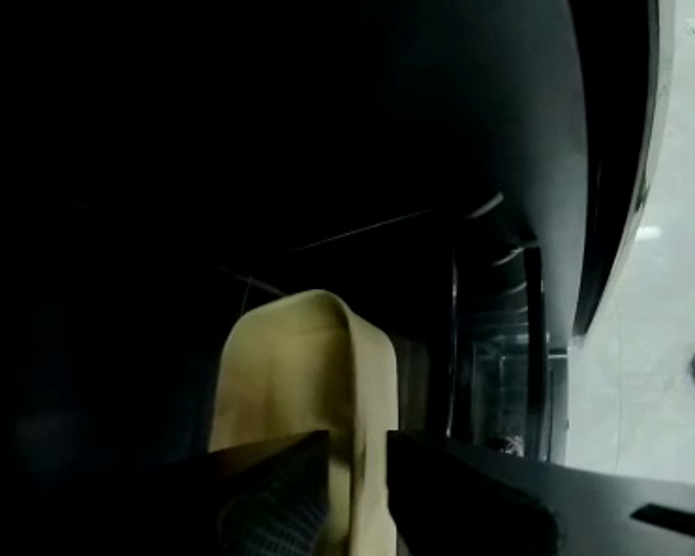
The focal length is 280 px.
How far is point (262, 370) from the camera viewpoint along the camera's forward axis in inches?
5.93

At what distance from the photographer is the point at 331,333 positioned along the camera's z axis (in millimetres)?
138

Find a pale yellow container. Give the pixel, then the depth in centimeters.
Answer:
(290, 387), 14.2 centimeters

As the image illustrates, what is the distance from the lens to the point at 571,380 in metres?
0.667

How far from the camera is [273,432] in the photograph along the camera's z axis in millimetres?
138

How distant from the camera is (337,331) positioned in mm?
137

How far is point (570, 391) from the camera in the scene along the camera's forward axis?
0.658m

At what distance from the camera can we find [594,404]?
605mm
